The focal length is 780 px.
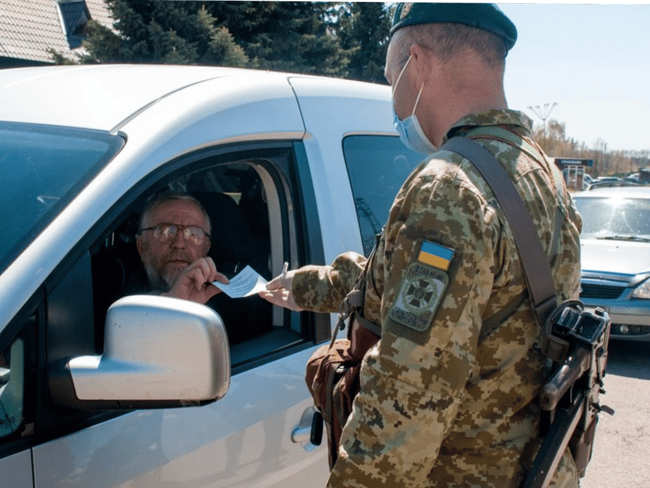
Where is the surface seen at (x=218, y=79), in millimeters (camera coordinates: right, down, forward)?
(-328, -508, 2385)

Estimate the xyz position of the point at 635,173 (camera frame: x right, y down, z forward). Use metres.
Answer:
(31.47, -7.17, 79.54)

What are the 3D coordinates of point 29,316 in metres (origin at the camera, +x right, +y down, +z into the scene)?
(-0.61, 0.15, 1.59)

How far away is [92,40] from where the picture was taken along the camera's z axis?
16609 mm

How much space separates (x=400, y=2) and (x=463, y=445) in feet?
3.49

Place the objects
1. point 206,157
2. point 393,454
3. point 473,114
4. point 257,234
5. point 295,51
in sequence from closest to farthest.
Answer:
point 393,454
point 473,114
point 206,157
point 257,234
point 295,51

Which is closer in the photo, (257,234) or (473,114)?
(473,114)

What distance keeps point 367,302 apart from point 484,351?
0.91 ft

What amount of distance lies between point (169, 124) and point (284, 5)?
15985 mm

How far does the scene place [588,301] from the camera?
25.9 ft

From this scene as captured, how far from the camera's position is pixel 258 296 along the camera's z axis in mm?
2754

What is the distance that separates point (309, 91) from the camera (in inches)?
103

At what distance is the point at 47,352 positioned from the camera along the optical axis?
1.64 metres

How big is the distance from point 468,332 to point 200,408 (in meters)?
0.81

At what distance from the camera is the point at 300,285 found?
2.27 meters

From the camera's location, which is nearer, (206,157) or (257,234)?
(206,157)

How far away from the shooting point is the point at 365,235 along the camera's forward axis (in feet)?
8.97

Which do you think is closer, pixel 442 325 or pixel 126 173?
pixel 442 325

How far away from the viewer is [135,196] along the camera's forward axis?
1.86 metres

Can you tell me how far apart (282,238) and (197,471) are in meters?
0.90

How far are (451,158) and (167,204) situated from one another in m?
1.41

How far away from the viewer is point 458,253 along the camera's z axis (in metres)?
1.48

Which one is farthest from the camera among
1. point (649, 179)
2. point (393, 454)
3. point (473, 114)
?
point (649, 179)
